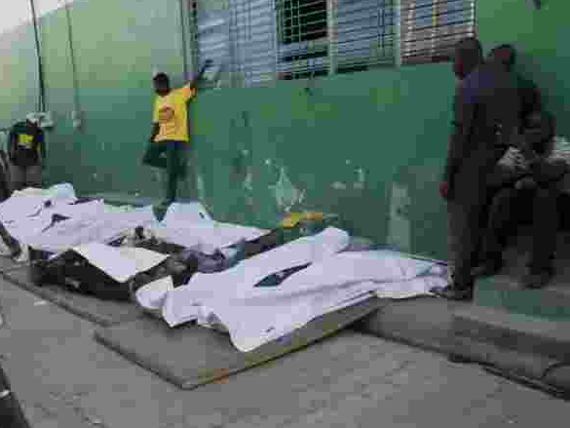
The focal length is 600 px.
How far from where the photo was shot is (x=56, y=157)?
9693 mm

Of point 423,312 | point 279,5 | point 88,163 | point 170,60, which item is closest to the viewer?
point 423,312

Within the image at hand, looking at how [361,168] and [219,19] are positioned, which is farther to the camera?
[219,19]

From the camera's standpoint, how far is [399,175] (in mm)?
4863

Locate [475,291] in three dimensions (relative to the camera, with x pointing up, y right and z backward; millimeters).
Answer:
(-482, 1157, -3824)

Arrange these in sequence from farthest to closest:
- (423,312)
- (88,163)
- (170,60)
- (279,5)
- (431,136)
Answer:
1. (88,163)
2. (170,60)
3. (279,5)
4. (431,136)
5. (423,312)

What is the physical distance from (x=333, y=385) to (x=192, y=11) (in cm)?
492

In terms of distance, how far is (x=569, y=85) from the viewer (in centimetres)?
387

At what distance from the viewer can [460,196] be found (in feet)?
13.3

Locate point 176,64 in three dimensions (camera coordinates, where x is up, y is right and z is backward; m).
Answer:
(1.74, -1.27, -6.91)

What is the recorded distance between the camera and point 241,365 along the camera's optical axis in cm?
341

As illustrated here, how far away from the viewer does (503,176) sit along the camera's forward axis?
3.80 metres

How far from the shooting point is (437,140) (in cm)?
458

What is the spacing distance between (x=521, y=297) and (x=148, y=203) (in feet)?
15.8

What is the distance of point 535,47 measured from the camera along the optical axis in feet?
13.0

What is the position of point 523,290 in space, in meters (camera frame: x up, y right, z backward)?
(-0.44, 1.35, -3.59)

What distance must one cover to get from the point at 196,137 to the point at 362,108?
2.43 m

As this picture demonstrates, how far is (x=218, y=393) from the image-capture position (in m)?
3.18

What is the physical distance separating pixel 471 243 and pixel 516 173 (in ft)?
1.66

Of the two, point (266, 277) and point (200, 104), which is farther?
point (200, 104)

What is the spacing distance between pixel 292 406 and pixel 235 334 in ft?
2.33

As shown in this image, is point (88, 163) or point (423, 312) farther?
point (88, 163)

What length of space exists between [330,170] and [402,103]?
0.92 m
